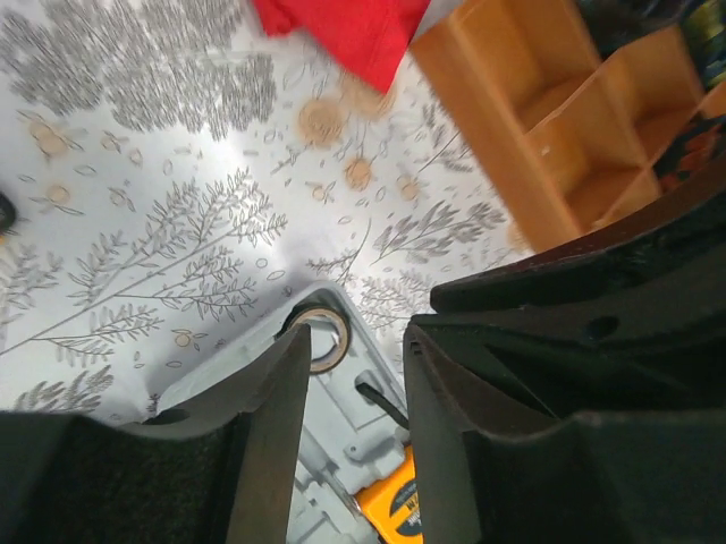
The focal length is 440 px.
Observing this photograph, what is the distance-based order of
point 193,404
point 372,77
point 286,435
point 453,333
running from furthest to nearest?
point 372,77 > point 453,333 > point 286,435 > point 193,404

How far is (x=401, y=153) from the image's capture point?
0.294 metres

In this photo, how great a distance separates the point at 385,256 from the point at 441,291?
0.133m

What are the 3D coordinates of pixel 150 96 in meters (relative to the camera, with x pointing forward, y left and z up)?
(0.231, 0.114, 0.096)

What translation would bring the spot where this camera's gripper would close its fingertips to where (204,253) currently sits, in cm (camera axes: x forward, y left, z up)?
(10.0, 8.7, 3.3)

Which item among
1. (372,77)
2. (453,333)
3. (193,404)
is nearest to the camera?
(193,404)

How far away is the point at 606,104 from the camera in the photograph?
0.305 metres

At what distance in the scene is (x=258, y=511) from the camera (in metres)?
0.076

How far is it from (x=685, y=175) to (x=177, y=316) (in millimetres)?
362

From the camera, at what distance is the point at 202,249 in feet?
0.816

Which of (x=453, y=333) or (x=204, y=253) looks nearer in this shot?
(x=453, y=333)

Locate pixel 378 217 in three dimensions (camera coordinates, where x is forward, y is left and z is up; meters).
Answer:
(0.292, -0.008, 0.040)

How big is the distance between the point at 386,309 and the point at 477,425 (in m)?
0.231

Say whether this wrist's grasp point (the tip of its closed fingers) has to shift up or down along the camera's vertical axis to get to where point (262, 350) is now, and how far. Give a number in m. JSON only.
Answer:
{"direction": "down", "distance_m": 0.023}

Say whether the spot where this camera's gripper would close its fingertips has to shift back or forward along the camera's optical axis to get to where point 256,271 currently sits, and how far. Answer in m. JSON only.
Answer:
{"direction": "forward", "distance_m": 0.113}

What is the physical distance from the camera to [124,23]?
224 mm

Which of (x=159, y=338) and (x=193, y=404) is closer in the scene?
(x=193, y=404)

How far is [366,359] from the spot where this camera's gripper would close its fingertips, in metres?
0.147

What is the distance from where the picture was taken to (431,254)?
0.311 m

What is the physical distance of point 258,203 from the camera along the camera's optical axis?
0.259 m

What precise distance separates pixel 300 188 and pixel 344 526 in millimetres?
218

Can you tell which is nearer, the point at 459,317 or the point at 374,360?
the point at 459,317

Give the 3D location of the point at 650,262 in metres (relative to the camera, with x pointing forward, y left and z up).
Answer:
(0.107, -0.070, 0.004)

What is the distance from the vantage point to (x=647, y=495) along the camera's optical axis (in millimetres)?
30

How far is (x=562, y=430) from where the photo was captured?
0.040 meters

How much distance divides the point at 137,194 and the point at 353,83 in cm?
14.4

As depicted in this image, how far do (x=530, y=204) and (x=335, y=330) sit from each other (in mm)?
163
